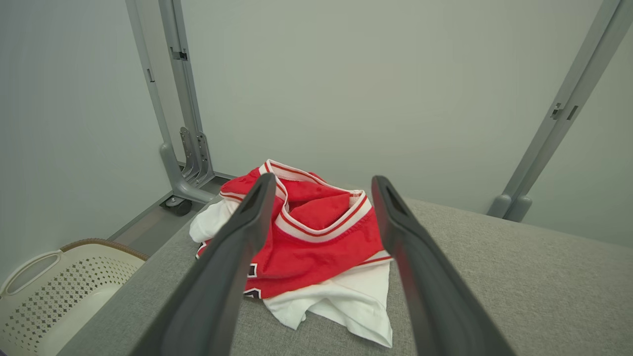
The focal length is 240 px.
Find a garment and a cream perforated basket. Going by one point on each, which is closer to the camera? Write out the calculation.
Garment: pixel (316, 242), depth ≈ 23.3 cm
Cream perforated basket: pixel (54, 287), depth ≈ 41.9 cm
Compare the depths: 23.3 < 41.9
Closer to the camera: garment
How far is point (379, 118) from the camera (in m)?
0.572
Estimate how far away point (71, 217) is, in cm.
45.7
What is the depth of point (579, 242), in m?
0.310
